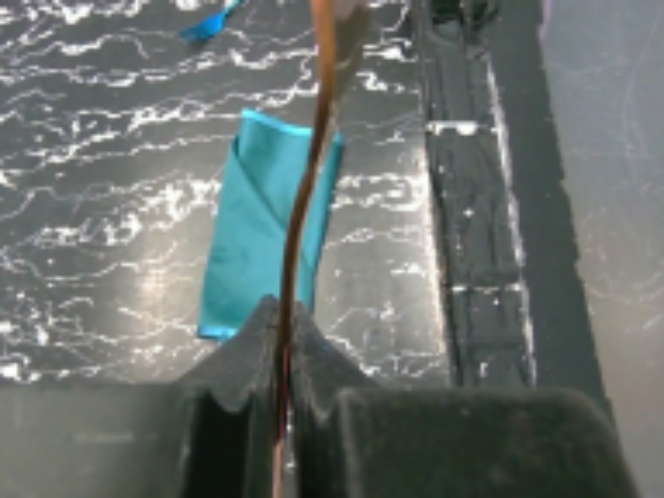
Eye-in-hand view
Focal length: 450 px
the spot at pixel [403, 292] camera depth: 0.442 m
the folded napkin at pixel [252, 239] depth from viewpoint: 0.437 m
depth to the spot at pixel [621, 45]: 0.491 m
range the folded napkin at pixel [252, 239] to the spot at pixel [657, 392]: 0.385 m
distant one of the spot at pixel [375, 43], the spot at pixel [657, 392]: The spot at pixel [375, 43]
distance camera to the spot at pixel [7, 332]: 0.450 m
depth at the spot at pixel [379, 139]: 0.480 m
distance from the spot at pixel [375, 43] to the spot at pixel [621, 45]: 0.252 m
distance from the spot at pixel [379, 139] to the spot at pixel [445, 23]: 0.157 m
